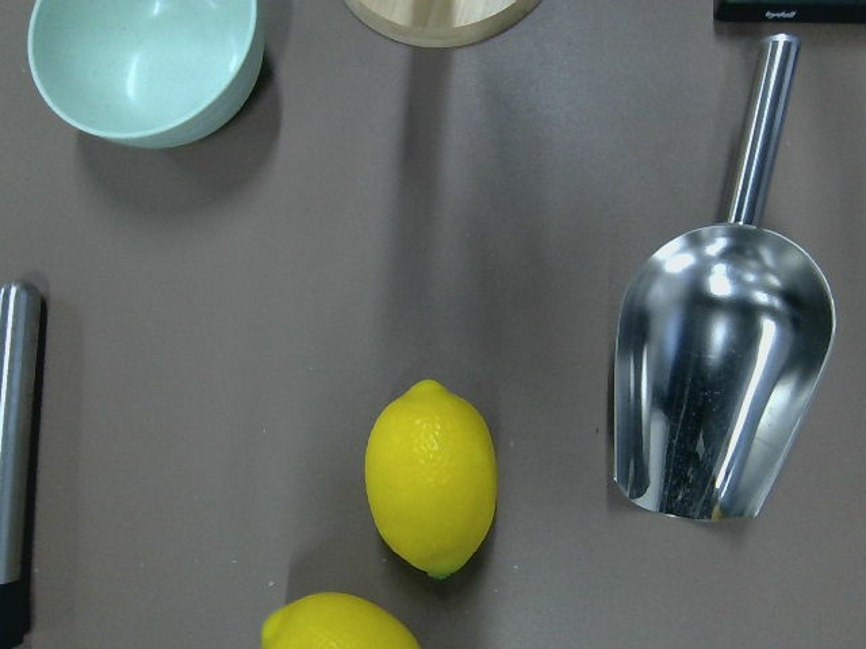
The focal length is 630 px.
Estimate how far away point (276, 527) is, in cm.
34.9
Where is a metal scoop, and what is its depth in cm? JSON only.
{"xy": [728, 317], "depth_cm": 30.7}
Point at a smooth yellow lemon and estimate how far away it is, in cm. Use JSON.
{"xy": [430, 459], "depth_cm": 28.2}
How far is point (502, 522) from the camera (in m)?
0.335
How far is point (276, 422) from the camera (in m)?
0.358
